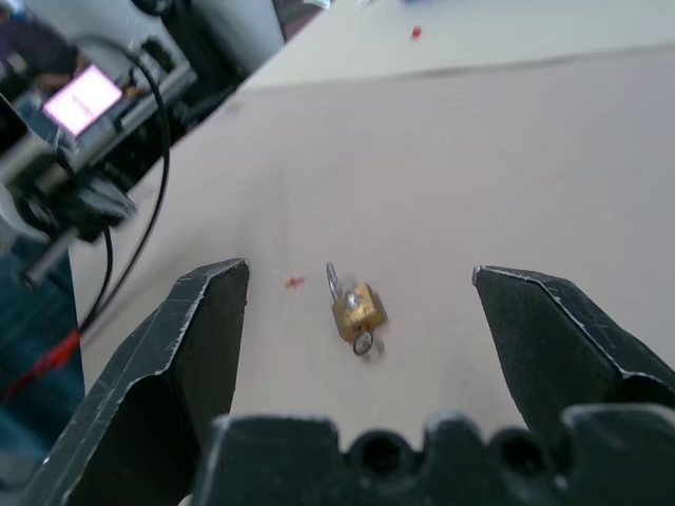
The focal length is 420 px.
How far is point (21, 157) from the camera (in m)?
0.249
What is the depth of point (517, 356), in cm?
8.4
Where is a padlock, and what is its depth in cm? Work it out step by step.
Position in the image: (355, 305)
Opposite edges: (333, 312), (380, 299)
Span in the image = √((380 − 333)² + (312 − 299)²) = 49 px
Actual span ≈ 2.5 cm
Distance from the camera = focal length × actual span ÷ span in the image = 420 × 2.5 ÷ 49 = 21.4 cm
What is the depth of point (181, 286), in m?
0.074
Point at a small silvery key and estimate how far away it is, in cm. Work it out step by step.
Position in the image: (363, 343)
Opposite edges: (354, 352), (372, 334)
Span in the image = √((372 − 354)² + (352 − 334)²) = 25 px
Actual span ≈ 1.2 cm
Distance from the camera = focal length × actual span ÷ span in the image = 420 × 1.2 ÷ 25 = 20.2 cm
